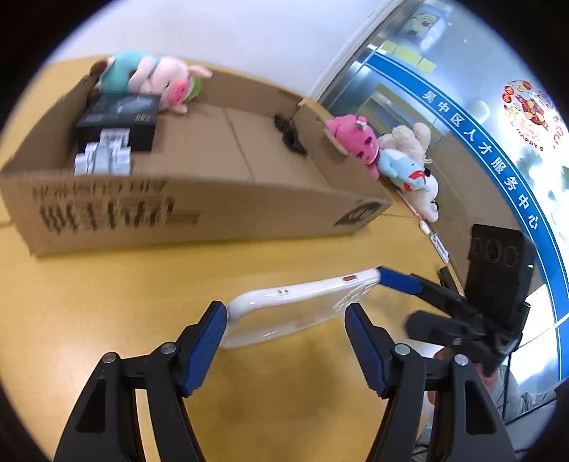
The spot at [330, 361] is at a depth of 19.8 centimeters.
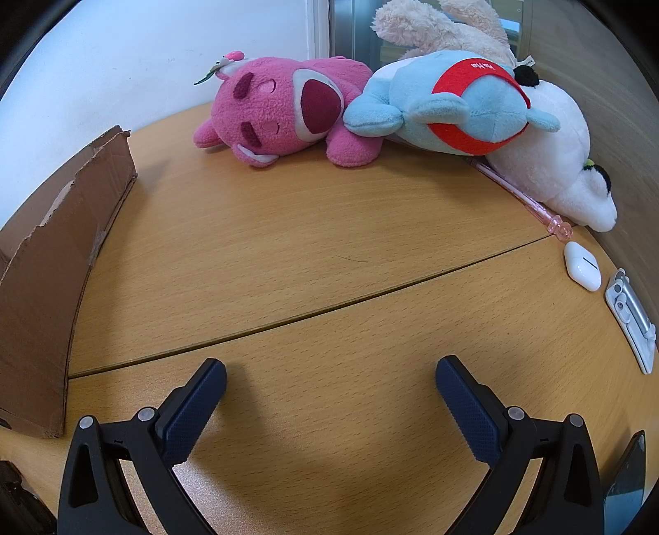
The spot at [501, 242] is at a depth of 16.3 centimeters.
